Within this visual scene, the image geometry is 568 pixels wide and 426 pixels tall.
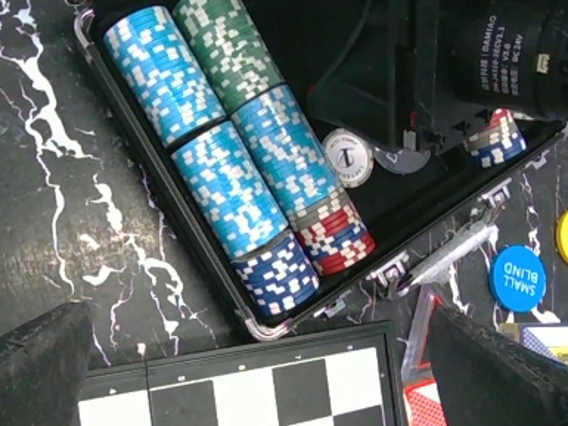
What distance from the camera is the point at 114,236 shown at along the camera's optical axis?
32.9 centimetres

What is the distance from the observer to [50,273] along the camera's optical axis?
0.313 metres

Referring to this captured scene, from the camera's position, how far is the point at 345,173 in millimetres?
384

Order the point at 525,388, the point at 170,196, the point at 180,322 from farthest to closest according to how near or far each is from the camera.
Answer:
the point at 180,322 → the point at 170,196 → the point at 525,388

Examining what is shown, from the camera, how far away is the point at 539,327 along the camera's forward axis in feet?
1.363

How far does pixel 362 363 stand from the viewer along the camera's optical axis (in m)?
0.355

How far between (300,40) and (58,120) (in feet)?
0.533

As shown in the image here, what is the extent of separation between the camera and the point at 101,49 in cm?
31.1

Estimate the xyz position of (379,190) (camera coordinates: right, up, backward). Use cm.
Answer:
(6.5, 1.5, -39.6)

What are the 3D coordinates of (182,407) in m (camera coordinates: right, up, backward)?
(-0.056, -0.106, -0.308)

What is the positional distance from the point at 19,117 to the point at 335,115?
0.574 ft

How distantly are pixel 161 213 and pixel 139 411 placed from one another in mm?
114

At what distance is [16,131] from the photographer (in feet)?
1.043

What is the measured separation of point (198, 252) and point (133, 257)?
0.041m

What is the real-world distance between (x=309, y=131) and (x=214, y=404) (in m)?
0.164

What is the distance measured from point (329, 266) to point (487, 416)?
22.6 cm

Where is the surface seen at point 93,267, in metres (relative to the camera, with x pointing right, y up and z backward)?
(-0.108, -0.031, -0.322)

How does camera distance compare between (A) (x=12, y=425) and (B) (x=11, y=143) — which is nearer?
(A) (x=12, y=425)

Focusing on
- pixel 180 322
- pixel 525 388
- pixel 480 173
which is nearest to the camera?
pixel 525 388

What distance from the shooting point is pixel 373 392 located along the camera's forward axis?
1.167 feet

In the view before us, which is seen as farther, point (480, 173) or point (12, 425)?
point (480, 173)

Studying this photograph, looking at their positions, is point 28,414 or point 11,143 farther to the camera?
point 11,143

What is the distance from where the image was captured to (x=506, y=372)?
101 millimetres
